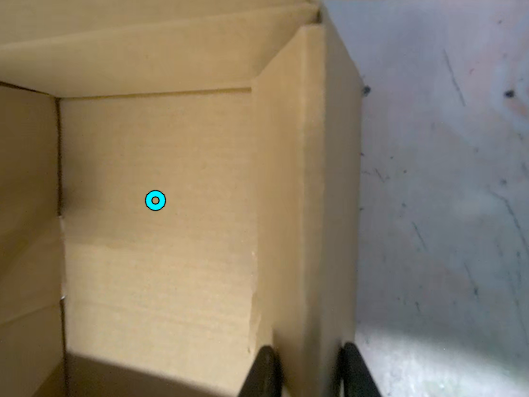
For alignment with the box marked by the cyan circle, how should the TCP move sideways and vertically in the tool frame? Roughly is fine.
6 cm left, then 1 cm up
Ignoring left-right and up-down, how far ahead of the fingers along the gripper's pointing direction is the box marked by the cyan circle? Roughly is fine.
6 cm
